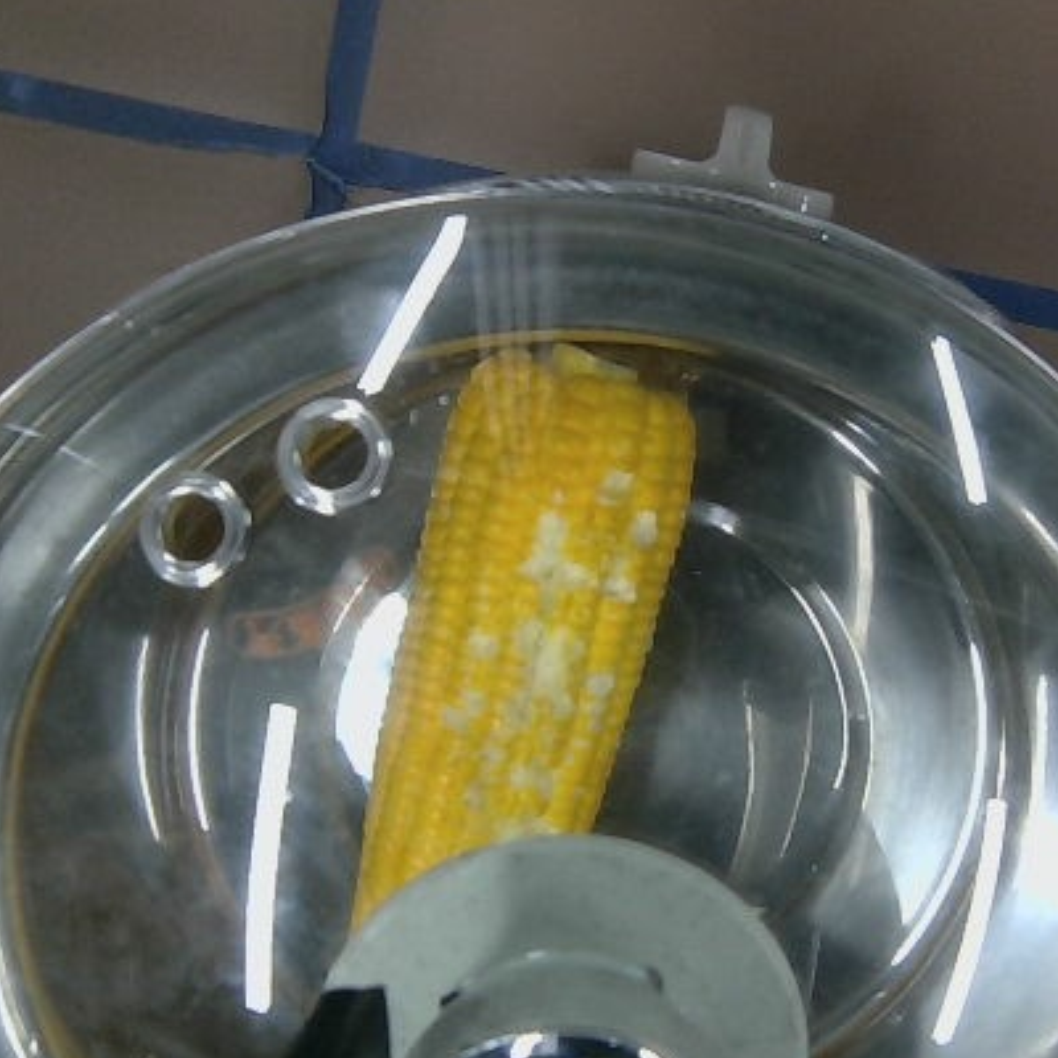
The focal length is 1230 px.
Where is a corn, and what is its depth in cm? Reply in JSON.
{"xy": [567, 456], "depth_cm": 23.6}
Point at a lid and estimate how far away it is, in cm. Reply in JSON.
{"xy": [950, 720], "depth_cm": 28.4}
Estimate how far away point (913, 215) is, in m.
0.314
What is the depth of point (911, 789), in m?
0.292
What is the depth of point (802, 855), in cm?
30.3
